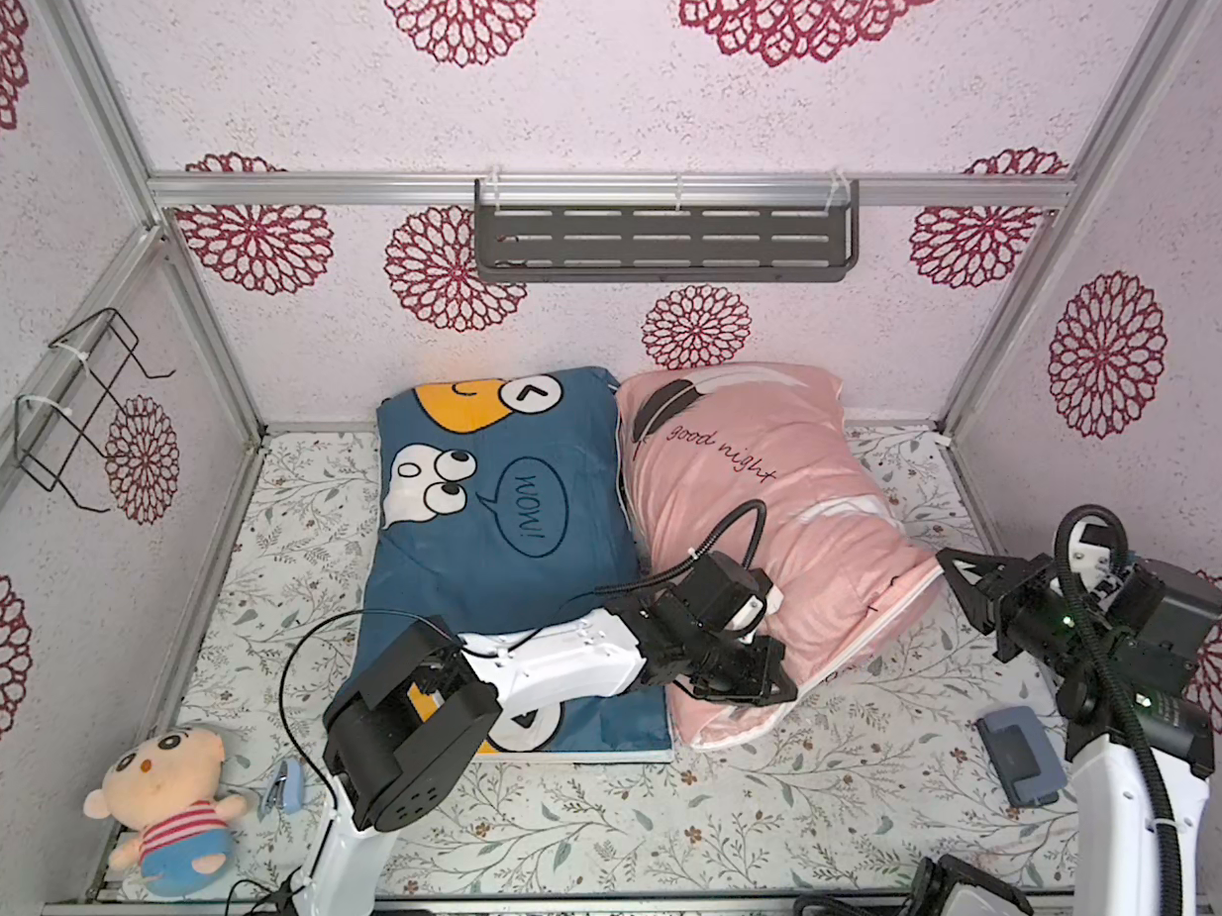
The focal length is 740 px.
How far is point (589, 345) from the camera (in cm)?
116.8
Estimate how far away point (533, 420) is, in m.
1.129
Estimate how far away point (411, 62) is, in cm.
84.6
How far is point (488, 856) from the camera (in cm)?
81.9
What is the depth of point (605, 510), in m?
1.025
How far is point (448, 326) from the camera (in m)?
1.142
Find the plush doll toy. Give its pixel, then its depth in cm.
(164, 786), 78.0 cm
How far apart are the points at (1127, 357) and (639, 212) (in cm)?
63.0
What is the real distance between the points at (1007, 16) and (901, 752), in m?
0.848
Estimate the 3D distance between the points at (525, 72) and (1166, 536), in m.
0.911
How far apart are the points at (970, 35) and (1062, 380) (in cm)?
46.7
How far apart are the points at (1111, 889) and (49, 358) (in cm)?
102.1
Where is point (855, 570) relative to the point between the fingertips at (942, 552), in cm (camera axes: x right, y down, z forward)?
-6.5, 2.5, 5.8
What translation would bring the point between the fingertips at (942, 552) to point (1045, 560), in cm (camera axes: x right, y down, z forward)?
3.7, 0.0, -10.3
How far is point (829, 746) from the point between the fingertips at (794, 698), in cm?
12.5
